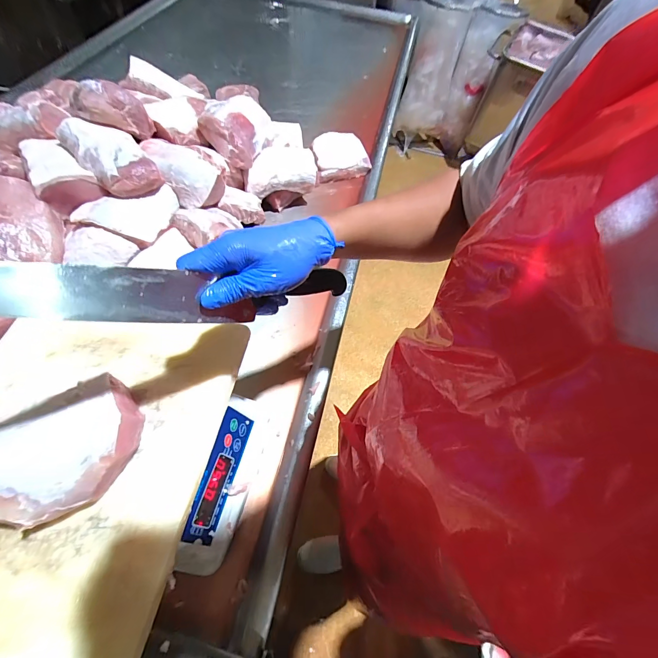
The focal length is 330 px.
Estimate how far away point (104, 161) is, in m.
0.589
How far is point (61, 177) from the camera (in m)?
0.591
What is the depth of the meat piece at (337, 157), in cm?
91.7
